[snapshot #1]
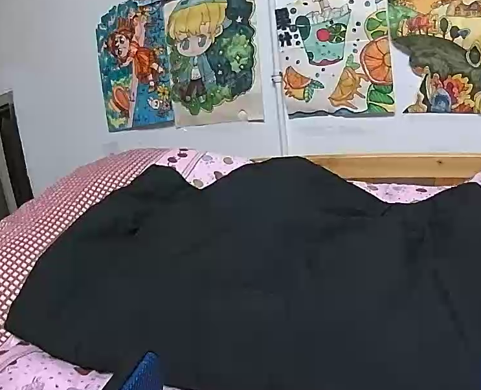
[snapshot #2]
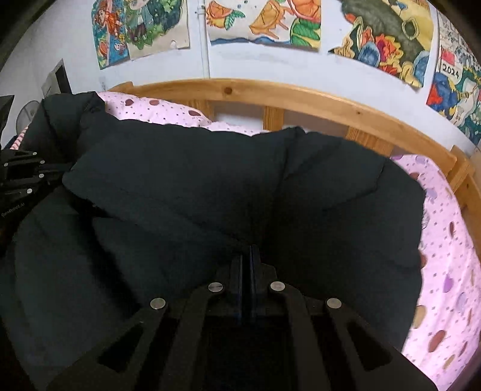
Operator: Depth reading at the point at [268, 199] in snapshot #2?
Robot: I'd estimate 12.3cm.
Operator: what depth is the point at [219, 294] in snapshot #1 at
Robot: Roughly 29.3cm.
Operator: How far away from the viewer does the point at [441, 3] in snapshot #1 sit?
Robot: Roughly 75.0cm.
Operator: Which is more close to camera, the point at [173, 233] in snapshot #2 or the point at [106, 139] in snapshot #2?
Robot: The point at [173, 233] in snapshot #2, I think.
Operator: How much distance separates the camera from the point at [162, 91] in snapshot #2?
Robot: About 40.5cm.
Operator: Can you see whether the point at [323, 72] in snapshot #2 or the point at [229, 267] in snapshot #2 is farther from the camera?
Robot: The point at [323, 72] in snapshot #2, by depth.
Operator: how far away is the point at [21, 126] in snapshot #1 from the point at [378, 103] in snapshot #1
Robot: Somewhere around 125.1cm.
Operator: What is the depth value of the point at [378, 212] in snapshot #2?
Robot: About 10.1cm from the camera.
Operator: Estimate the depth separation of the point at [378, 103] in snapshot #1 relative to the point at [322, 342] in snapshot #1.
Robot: 62.5cm behind.
